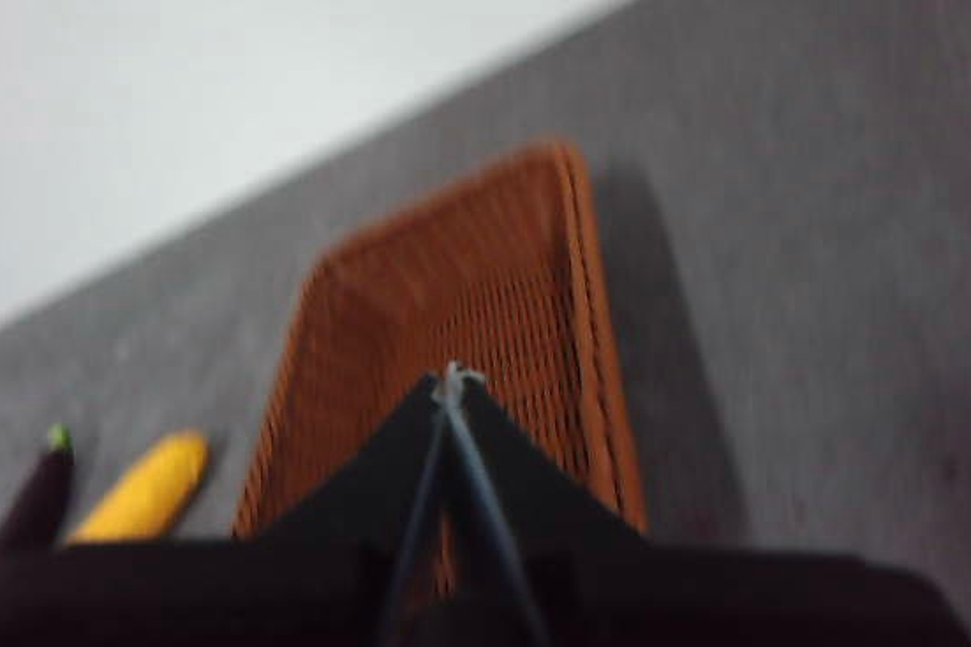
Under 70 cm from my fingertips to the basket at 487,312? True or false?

True.

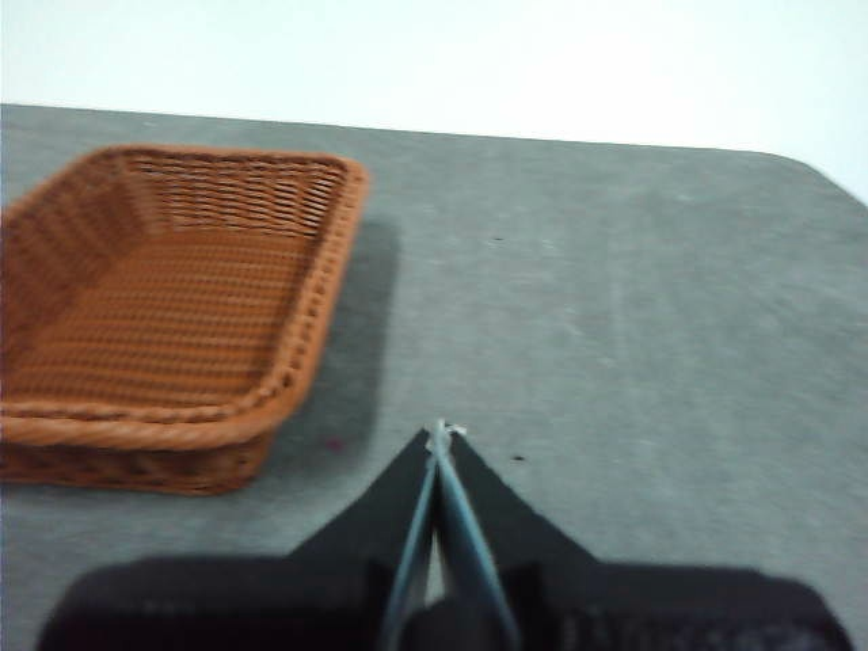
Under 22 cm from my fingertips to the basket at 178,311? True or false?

False.

